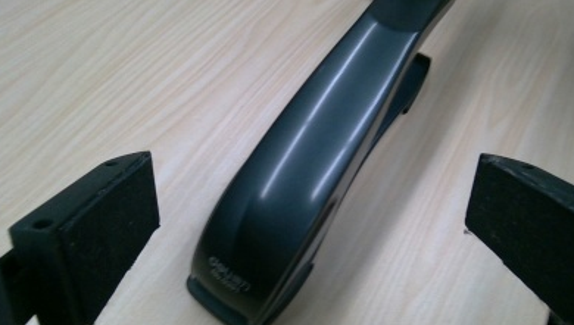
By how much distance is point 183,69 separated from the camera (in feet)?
0.814

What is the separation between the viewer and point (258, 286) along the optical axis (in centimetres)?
12.7

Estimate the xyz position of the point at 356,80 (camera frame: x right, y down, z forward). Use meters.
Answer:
(0.030, -0.035, 0.135)

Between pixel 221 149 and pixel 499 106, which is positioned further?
pixel 499 106

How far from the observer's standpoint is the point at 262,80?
0.246 metres

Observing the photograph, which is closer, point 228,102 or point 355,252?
point 355,252

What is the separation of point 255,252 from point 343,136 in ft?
0.188

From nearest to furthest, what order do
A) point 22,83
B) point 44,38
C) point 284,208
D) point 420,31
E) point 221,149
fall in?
point 284,208, point 420,31, point 221,149, point 22,83, point 44,38

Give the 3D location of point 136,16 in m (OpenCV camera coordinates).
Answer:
(-0.131, -0.126, 0.276)

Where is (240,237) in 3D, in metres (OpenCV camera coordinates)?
(-0.018, 0.029, 0.125)

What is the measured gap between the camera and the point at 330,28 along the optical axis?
27.7 centimetres

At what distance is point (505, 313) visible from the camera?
172mm

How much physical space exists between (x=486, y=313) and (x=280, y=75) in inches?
8.03

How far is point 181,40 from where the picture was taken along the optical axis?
0.264m

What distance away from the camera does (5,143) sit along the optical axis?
0.212m

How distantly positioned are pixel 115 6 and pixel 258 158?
9.77 inches

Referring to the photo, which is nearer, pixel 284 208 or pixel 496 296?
pixel 284 208

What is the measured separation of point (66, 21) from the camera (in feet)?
0.888

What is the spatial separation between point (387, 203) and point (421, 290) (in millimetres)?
53

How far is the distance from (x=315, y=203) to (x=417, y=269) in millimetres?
100

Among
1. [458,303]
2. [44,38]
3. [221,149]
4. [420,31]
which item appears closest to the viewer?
[420,31]

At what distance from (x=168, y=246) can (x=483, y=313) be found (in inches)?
7.05

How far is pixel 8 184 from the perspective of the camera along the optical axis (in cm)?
19.8
